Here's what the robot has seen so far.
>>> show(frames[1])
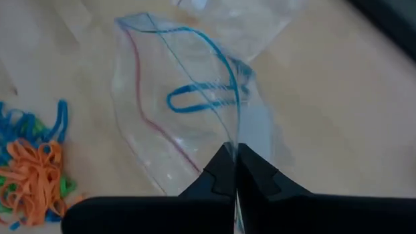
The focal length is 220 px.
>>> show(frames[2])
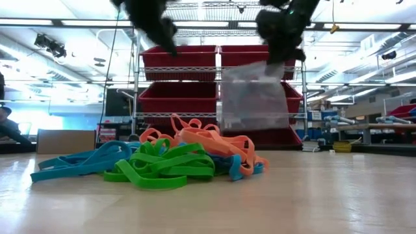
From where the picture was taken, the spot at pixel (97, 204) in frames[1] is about 3.6 cm away.
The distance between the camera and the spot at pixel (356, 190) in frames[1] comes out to 25.5 cm.
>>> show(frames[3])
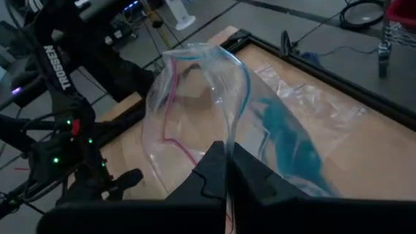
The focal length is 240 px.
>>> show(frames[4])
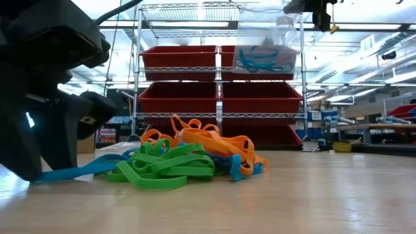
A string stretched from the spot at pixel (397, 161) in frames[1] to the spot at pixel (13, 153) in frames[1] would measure 49.4 cm.
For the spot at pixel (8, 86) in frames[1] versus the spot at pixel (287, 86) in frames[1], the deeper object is the spot at pixel (8, 86) in frames[1].
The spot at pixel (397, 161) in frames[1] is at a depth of 25.2 cm.
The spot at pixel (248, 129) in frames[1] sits 28.6 cm from the camera.
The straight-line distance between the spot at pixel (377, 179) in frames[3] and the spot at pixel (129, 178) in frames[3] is 43.9 cm.
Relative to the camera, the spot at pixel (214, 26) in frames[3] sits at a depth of 279.7 cm.
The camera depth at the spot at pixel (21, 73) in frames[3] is 92.6 cm.
